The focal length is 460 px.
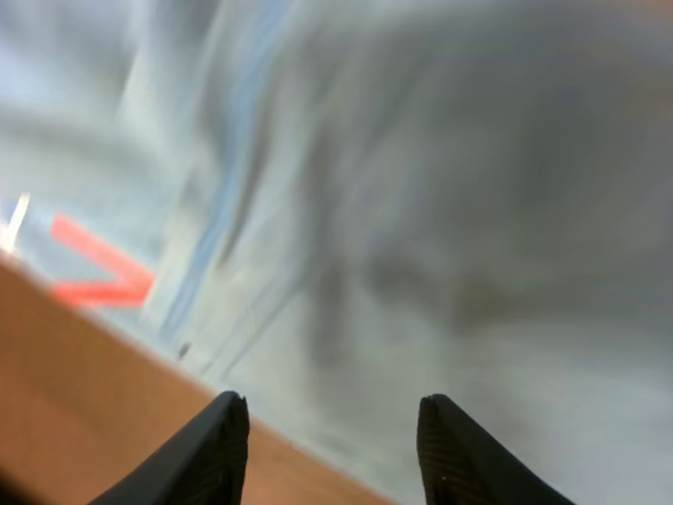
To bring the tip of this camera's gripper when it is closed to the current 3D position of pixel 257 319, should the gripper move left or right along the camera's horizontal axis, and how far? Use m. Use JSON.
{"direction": "left", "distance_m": 0.029}

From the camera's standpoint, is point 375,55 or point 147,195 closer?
point 375,55

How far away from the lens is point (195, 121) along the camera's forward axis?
6.09 inches

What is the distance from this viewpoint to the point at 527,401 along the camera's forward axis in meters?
0.151

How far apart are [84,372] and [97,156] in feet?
0.350

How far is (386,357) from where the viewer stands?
0.162 metres

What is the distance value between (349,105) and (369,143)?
0.013m

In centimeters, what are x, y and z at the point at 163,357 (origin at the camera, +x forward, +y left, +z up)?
(19.5, 7.5, -4.5)

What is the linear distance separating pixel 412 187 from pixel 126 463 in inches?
7.85

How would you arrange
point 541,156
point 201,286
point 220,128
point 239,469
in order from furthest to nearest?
1. point 201,286
2. point 220,128
3. point 541,156
4. point 239,469

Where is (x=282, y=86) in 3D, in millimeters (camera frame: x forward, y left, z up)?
(142, 17, 52)

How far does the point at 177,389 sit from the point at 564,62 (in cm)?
18.7

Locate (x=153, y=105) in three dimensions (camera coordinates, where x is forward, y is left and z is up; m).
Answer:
(0.158, 0.064, 0.051)

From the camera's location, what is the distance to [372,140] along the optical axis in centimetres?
13.9

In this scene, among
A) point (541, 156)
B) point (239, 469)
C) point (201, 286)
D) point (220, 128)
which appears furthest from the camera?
point (201, 286)

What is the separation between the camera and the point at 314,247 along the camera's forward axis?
15.6cm

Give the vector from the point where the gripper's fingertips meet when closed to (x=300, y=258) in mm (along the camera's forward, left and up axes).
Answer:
(65, 11, 32)

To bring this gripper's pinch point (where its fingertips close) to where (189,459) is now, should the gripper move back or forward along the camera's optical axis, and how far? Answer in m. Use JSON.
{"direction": "back", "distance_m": 0.031}

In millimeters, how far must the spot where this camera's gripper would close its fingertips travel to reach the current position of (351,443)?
94

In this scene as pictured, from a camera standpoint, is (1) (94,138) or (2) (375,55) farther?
(1) (94,138)

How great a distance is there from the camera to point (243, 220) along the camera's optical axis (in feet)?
0.529

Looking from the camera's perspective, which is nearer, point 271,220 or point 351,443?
point 271,220

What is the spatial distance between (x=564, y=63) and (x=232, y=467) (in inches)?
4.85

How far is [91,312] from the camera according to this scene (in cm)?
19.9

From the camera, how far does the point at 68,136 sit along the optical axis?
17.3cm

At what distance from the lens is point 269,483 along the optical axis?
199 mm

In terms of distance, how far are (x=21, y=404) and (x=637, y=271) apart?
0.284 metres
